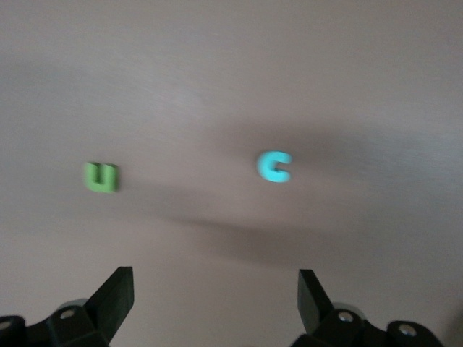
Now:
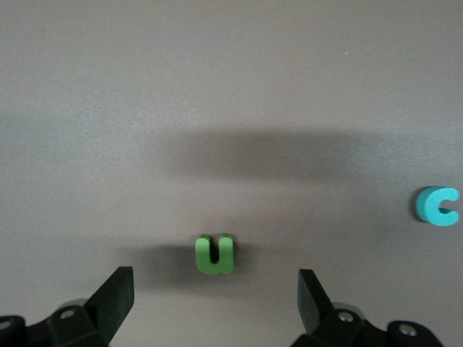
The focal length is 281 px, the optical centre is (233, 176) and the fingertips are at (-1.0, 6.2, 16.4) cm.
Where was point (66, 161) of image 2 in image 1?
out of view
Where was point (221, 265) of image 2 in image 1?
[104, 186]
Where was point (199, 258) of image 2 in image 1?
[87, 178]
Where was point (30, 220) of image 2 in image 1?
out of view
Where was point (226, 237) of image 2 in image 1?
[110, 166]
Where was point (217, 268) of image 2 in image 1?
[101, 187]
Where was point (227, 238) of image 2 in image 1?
[111, 167]
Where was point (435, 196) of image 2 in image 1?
[271, 158]
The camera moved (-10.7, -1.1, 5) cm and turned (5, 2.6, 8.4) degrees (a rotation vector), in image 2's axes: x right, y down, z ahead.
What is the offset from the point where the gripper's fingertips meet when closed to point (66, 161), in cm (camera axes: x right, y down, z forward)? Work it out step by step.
Match in image 1: out of view, so can't triangulate
Depth by eye ≈ 17.5 cm
Right of the camera = (x - centre x) · depth / focal length = (66 - 233) · 17.5 / 281 = -10.4 cm
Down from the camera = (y - centre y) · depth / focal length = (161 - 176) · 17.5 / 281 = -0.9 cm
Offset = (right, down, depth) - fingertips = (-10.4, -0.9, 17.5) - (-1.0, 6.2, 16.4) = (-9.4, -7.1, 1.1) cm
Between the fingers? no
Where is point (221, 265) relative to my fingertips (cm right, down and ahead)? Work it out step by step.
Match in image 1: (104, 186)
Lens distortion: small
With the camera's turn undone = (104, 186) rotated by (-5, -2.6, -8.4) degrees = (92, 231)
Shift in x = 92 - 221 = -129 px
Pixels from centre = 92 - 233 = -141 px
Depth = (focal length · move right - pixels from centre · move ahead) / shift = (281 · (-10.7) - (-141) · 5) / (-129) = (-3006.7 - (-705)) / (-129) = -2301.7 / (-129) = 17.8 cm
Right of the camera = (x - centre x) · depth / focal length = (221 - 233) · 17.8 / 281 = -0.8 cm
Down from the camera = (y - centre y) · depth / focal length = (265 - 176) · 17.8 / 281 = 5.6 cm
Offset = (right, down, depth) - fingertips = (-0.8, 5.6, 17.8) - (-1.0, 6.2, 16.4) = (0.2, -0.6, 1.4) cm
Between the fingers? maybe
